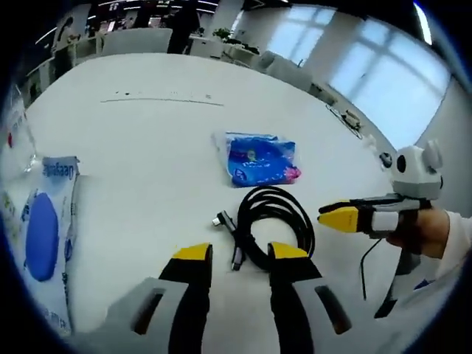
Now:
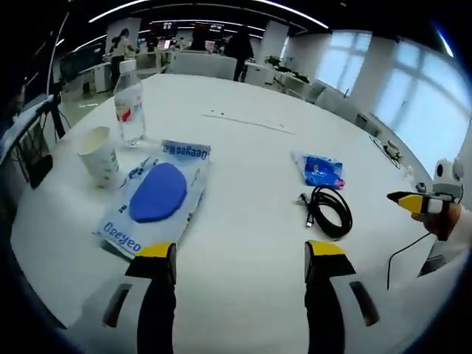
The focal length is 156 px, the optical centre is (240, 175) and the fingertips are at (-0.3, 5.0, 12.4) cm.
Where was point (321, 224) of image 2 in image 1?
[255, 259]
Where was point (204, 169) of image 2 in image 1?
[70, 195]
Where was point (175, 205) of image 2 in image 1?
[50, 259]
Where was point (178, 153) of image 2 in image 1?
[51, 175]
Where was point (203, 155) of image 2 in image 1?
[71, 172]
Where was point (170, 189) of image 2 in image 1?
[43, 236]
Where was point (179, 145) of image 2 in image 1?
[51, 162]
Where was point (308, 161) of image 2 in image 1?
[235, 147]
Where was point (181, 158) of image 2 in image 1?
[54, 182]
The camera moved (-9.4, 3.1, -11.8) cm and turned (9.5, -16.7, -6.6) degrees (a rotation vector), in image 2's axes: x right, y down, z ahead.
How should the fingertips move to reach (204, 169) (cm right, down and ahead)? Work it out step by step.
Same point in image 1: (70, 195)
Lens distortion: too large to triangulate
Depth by eye ≈ 25.3 cm
Right of the camera = (x − centre x) × depth / focal length = (204 − 240) × 25.3 / 156 = -5.8 cm
Down from the camera = (y − centre y) × depth / focal length = (169 − 175) × 25.3 / 156 = -1.0 cm
From the fingertips = (right, down, depth) − fingertips = (-5.8, -1.0, 25.3) − (-0.3, 5.0, 12.4) = (-5.5, -6.0, 12.9) cm
Between the fingers? no
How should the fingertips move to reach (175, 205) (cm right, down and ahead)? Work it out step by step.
Same point in image 1: (50, 259)
Lens distortion: too large to triangulate
Depth by eye ≈ 19.8 cm
Right of the camera ≈ -8.8 cm
Down from the camera ≈ 4.1 cm
From the fingertips = (right, down, depth) − fingertips = (-8.8, 4.1, 19.8) − (-0.3, 5.0, 12.4) = (-8.5, -0.9, 7.4) cm
Between the fingers? no
